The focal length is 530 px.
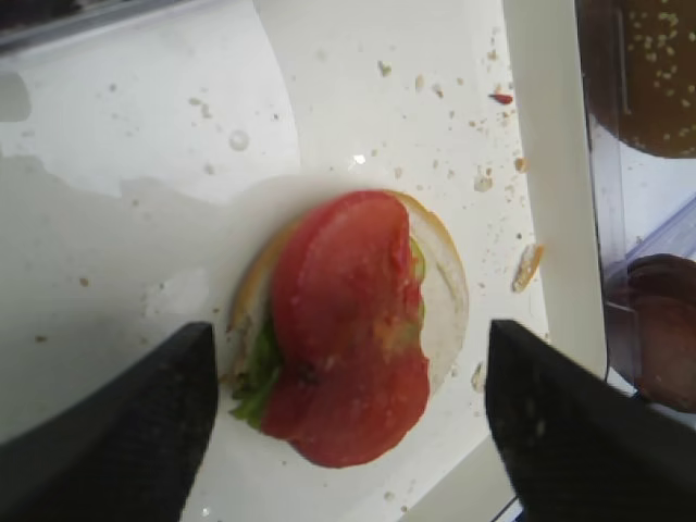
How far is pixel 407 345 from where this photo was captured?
0.555ft

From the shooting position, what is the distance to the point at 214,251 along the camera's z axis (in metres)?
0.152

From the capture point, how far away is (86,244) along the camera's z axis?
0.436ft

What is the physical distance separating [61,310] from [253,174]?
61mm

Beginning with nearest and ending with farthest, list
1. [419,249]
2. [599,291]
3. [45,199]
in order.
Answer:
[45,199]
[419,249]
[599,291]

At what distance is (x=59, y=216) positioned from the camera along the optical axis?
128 mm

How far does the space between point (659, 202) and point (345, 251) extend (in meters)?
0.236

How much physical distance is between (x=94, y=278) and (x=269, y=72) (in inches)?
2.85

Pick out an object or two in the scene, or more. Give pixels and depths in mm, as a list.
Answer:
- tomato slices [348, 327]: 150 mm

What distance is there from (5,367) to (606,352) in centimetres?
23.4

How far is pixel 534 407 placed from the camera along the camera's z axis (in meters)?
0.094

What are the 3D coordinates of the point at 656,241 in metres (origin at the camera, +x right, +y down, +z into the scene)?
(0.173, 0.003, 0.302)

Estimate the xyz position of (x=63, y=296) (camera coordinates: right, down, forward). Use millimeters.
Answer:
(-70, 15, 132)

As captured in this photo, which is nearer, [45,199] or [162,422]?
[162,422]

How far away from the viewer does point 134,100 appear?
13.3 centimetres

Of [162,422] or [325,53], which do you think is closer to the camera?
[162,422]

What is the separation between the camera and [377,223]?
0.505 ft

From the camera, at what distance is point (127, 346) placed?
14.4 centimetres
